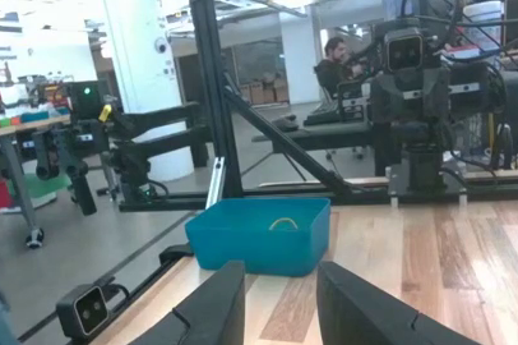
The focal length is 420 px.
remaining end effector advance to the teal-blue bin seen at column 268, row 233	14.8 inches
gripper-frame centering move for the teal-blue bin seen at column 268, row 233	0.7 inches right and 6.3 inches down
